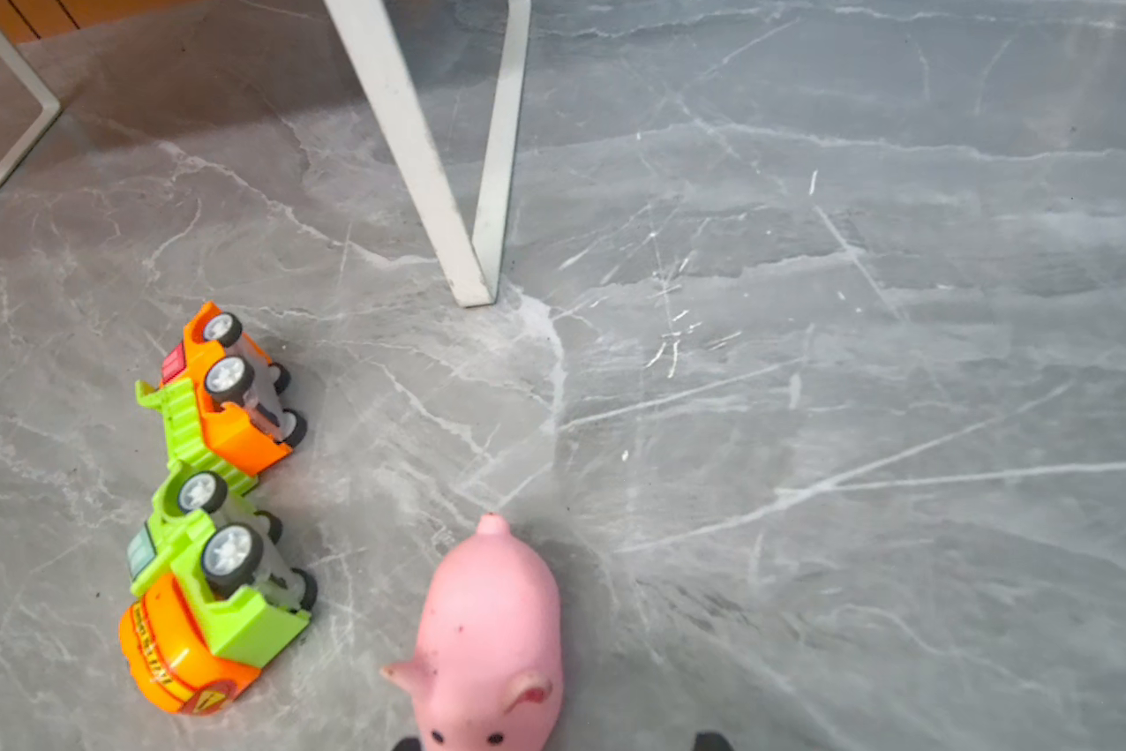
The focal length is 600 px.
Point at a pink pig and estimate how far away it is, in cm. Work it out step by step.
Pixel: (484, 675)
Edges: (420, 620), (561, 698)
Size in the image = √((561 - 420)² + (698 - 620)²) = 161 px
Real size ≈ 3.2 cm
Depth = focal length × real size / size in the image = 600 × 3.2 / 161 = 11.9 cm
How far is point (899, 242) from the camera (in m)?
0.18
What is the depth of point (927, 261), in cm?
17.8
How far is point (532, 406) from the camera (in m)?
0.18
